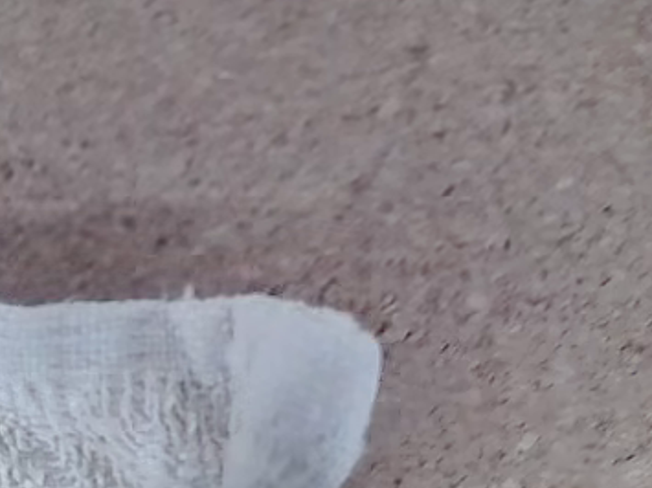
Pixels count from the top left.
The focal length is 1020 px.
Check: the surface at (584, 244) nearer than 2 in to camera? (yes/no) no
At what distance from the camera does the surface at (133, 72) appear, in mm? 99 mm
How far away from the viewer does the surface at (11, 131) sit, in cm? 9.9 cm
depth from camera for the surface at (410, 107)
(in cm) 10.3 cm
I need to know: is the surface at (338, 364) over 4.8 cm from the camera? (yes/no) yes
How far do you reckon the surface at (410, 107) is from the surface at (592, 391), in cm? 3.8 cm
